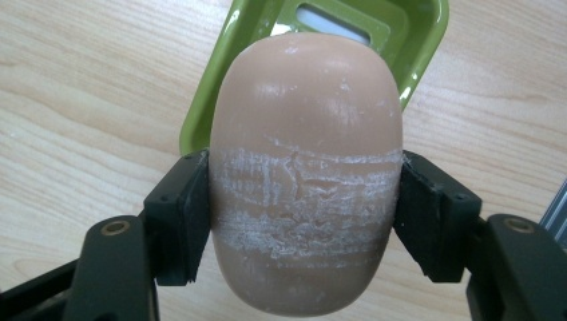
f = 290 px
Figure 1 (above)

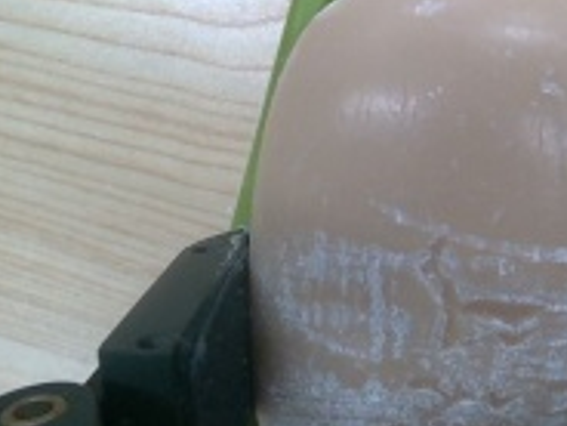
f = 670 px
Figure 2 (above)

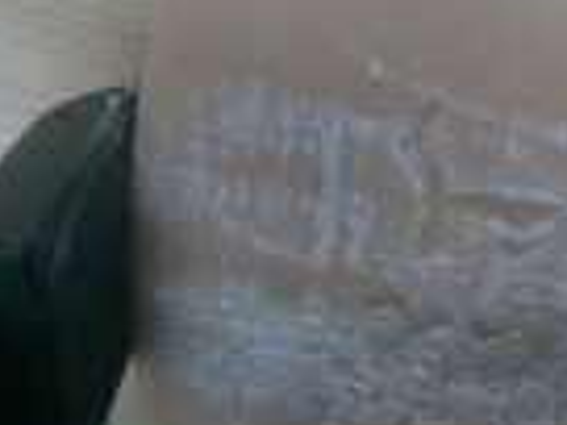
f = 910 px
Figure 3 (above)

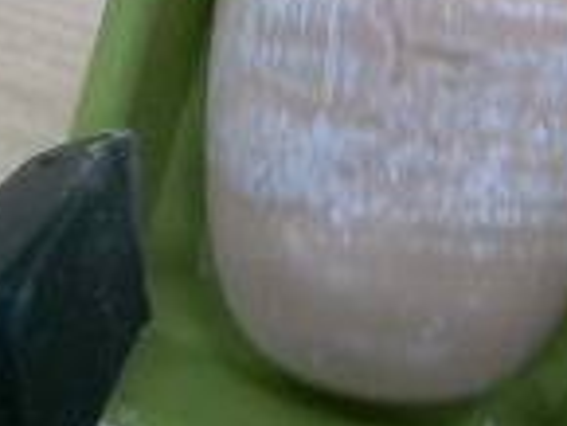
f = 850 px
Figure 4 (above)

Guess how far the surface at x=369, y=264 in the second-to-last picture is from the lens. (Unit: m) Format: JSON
{"answer_m": 0.075}

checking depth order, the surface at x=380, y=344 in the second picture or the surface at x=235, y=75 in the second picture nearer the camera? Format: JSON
{"answer": "surface at x=380, y=344 in the second picture"}

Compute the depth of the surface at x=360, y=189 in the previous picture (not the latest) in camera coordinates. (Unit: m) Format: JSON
{"answer_m": 0.073}

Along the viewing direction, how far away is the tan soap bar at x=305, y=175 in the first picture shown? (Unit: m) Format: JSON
{"answer_m": 0.073}

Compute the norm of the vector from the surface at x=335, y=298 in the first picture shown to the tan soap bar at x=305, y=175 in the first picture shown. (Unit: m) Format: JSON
{"answer_m": 0.038}

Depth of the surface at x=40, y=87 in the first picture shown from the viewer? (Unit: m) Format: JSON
{"answer_m": 0.175}

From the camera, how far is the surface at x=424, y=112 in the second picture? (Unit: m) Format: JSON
{"answer_m": 0.069}

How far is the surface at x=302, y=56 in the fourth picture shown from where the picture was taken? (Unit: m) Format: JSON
{"answer_m": 0.102}

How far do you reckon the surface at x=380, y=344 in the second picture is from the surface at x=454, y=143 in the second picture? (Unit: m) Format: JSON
{"answer_m": 0.024}

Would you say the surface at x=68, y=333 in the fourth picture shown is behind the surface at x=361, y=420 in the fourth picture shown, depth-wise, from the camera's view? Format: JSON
{"answer": false}

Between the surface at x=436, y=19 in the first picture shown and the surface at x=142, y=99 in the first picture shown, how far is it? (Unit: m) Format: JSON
{"answer_m": 0.159}

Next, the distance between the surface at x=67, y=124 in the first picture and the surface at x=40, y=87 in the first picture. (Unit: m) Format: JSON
{"answer_m": 0.026}

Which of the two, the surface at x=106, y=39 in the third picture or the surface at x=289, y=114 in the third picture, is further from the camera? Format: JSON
{"answer": "surface at x=106, y=39 in the third picture"}

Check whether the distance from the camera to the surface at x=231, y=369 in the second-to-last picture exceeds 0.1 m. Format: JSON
{"answer": false}

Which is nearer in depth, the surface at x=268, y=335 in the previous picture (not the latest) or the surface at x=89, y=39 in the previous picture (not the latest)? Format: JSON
{"answer": "surface at x=268, y=335 in the previous picture (not the latest)"}

